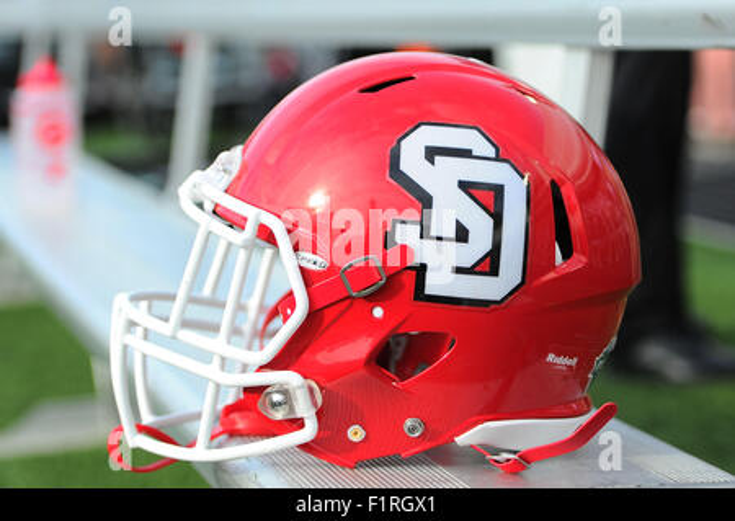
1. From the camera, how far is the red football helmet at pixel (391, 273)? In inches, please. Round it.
39
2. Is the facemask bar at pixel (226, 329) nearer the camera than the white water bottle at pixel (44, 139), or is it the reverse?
facemask bar
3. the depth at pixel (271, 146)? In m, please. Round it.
1.03
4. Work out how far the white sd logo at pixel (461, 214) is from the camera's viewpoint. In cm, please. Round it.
99
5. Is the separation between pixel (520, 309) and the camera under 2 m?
yes
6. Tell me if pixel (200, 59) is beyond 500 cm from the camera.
no
